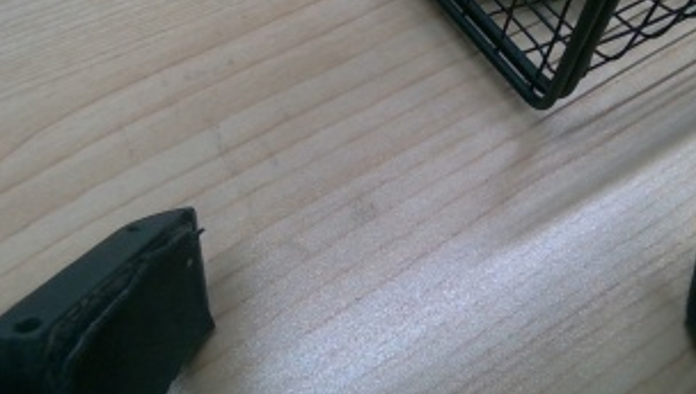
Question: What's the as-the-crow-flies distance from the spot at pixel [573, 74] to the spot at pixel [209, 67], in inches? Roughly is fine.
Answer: Approximately 3 inches.

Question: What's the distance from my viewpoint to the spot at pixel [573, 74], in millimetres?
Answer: 97 millimetres or so.

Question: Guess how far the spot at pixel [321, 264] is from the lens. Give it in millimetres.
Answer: The depth is 104 millimetres.

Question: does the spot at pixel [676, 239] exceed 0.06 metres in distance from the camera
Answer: yes

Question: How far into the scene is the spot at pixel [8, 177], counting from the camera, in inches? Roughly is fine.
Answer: The spot at pixel [8, 177] sits about 5 inches away.

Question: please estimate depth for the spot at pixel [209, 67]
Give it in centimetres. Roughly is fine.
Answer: About 13 centimetres.

